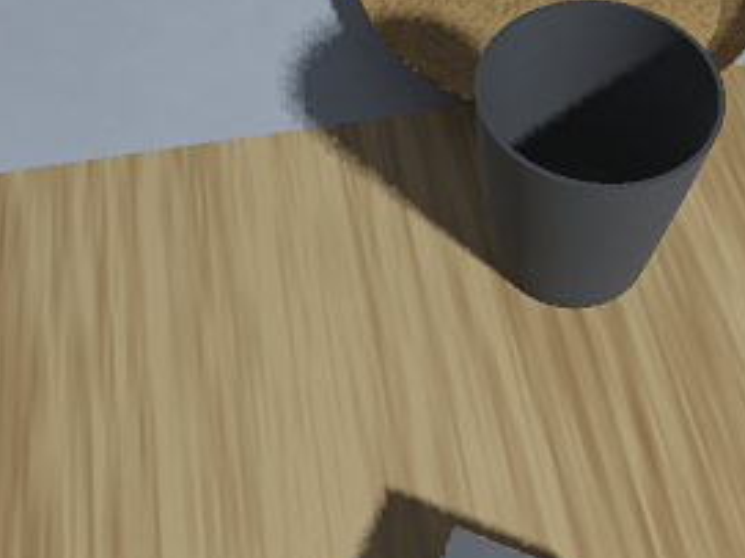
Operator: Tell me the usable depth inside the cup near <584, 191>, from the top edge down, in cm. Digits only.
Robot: 7.1
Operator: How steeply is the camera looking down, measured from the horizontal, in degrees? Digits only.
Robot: 59
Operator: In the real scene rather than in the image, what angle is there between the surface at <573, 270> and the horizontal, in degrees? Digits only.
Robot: 84
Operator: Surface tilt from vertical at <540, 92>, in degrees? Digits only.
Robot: 6
